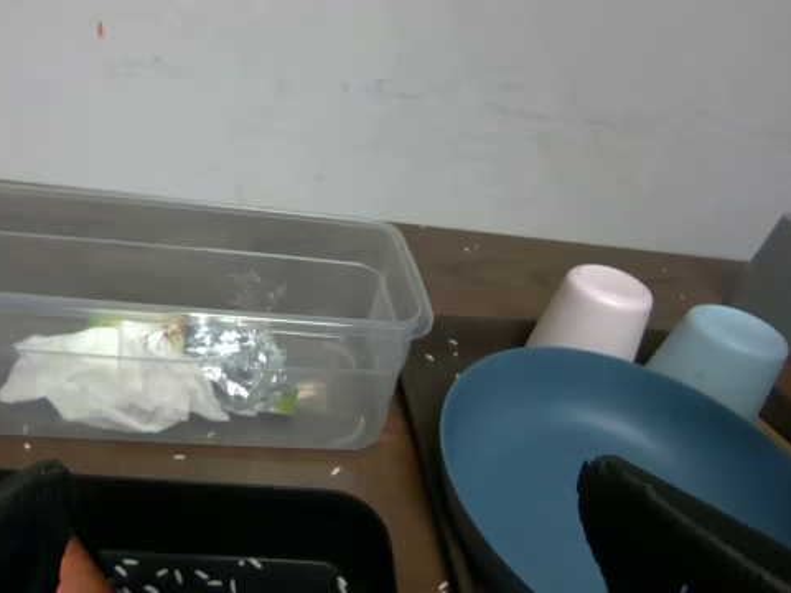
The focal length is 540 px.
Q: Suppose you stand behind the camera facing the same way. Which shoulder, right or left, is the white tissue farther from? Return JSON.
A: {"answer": "right"}
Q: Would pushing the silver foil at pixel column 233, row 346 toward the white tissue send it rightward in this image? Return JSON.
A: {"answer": "no"}
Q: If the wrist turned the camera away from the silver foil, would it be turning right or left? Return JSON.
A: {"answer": "right"}
